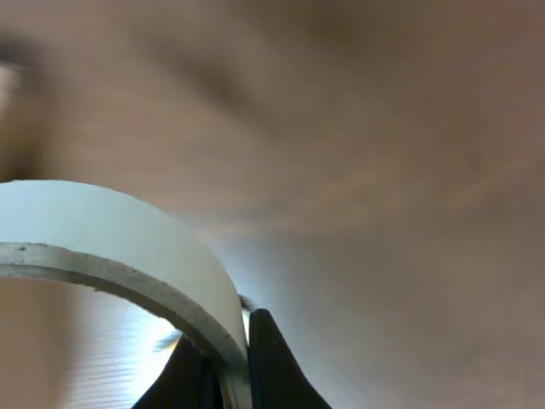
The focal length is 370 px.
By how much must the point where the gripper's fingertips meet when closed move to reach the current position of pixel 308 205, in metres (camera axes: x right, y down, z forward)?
(0.036, -0.034, 0.196)

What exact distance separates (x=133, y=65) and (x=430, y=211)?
0.844 feet

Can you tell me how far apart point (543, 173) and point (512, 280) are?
0.276ft

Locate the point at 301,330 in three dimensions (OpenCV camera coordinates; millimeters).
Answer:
(22, 100, 298)

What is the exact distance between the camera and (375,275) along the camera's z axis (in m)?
0.297

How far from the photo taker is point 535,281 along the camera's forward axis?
301 mm

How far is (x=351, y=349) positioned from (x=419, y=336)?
5.4cm

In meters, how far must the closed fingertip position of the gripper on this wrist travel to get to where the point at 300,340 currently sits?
0.219

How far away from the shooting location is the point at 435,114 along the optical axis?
28.9 cm

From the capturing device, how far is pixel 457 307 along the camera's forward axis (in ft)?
0.986

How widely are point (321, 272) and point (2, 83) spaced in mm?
297

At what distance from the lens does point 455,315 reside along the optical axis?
0.301 meters

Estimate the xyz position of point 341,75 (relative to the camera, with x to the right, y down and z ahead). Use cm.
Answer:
(5.1, -9.8, 28.5)

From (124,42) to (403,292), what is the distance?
29.3cm

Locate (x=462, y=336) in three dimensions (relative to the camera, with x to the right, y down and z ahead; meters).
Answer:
(0.148, 0.104, 0.302)

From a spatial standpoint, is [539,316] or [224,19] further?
[539,316]

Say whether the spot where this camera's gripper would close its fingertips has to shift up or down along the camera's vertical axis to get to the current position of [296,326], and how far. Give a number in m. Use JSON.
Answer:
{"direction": "down", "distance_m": 0.063}

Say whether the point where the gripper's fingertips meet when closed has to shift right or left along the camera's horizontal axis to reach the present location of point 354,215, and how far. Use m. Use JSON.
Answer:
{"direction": "right", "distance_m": 0.072}

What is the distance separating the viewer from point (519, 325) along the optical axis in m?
0.303

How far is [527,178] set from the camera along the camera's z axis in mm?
295

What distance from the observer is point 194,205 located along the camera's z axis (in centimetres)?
28.8

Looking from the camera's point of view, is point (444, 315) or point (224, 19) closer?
point (224, 19)

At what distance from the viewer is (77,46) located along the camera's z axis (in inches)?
10.85

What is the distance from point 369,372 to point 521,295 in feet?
0.430
